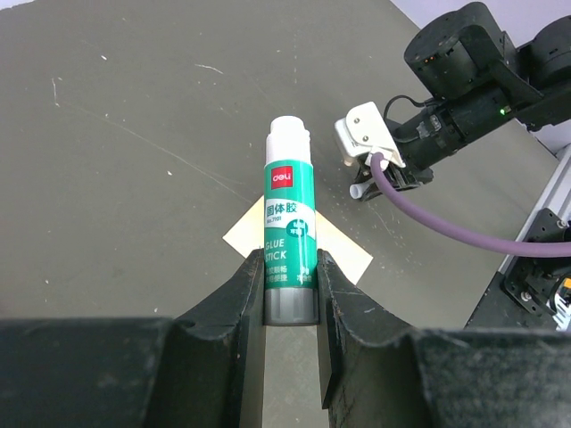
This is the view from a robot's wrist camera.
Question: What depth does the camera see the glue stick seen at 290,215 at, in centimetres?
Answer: 13 cm.

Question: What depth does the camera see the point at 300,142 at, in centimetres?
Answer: 14 cm.

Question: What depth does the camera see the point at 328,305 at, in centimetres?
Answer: 9 cm.

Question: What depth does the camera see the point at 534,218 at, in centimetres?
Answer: 58 cm.

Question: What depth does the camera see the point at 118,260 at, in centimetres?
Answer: 37 cm.

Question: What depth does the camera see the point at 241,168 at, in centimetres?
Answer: 45 cm.

